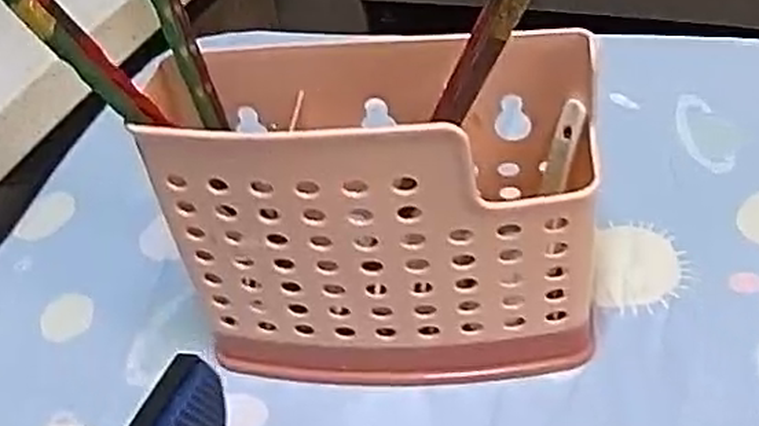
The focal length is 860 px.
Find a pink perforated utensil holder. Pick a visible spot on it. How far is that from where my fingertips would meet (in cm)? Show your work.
Where the fingertips would meet: at (513, 379), depth ≈ 12.9 cm
Pink perforated utensil holder: at (344, 248), depth ≈ 33.5 cm
Forward = object depth - fingertip depth = 33.5 - 12.9 = 20.6 cm
Right of the fingertips ≈ -6.6 cm
Down from the fingertips ≈ 0.5 cm
Total distance = √(forward² + right² + down²) = √(20.6² + (-6.6)² + 0.5²) = 21.6 cm
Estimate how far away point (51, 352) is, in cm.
39.5
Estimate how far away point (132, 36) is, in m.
0.619
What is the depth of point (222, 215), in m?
0.332
